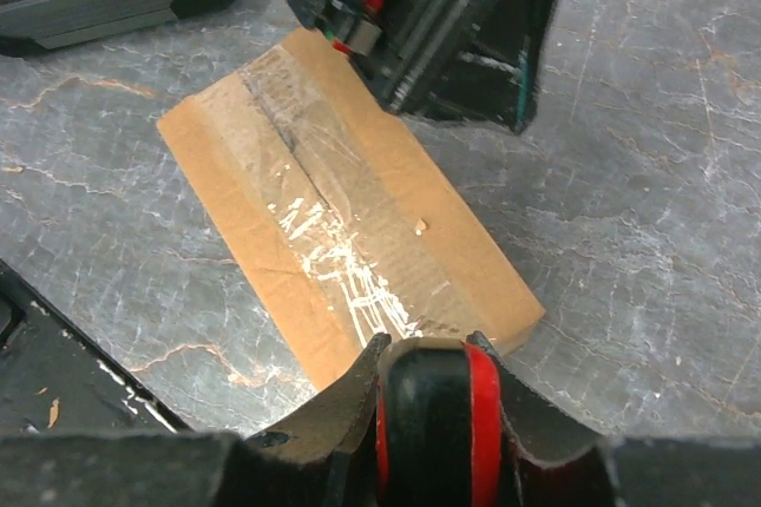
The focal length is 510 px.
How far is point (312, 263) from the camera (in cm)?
21.7
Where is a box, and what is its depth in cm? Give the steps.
Pixel: (367, 254)
Endpoints: (252, 284), (438, 169)
Span in the image = √((438 − 252)² + (284 − 169)²) = 219 px
True span ≈ 9.4 cm
Distance from the camera = focal length × true span / span in the image = 510 × 9.4 / 219 = 21.9 cm
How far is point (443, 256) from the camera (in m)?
0.209
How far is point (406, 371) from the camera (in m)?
0.077
